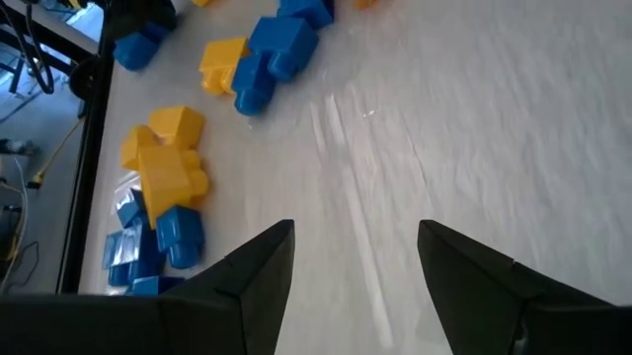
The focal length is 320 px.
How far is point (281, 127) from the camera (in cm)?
32.6
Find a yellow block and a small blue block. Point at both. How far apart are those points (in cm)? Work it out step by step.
Yellow block: pixel (224, 52), depth ≈ 35.7 cm
Small blue block: pixel (253, 85), depth ≈ 32.0 cm
Gap in the image plane ≈ 6.2 cm
Depth gap = 35.7 - 32.0 = 3.7 cm
Distance = √(gap in the image plane² + depth gap²) = √(6.2² + 3.7²) = 7.2 cm
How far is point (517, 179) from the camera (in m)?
0.213
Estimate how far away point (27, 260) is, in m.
2.278
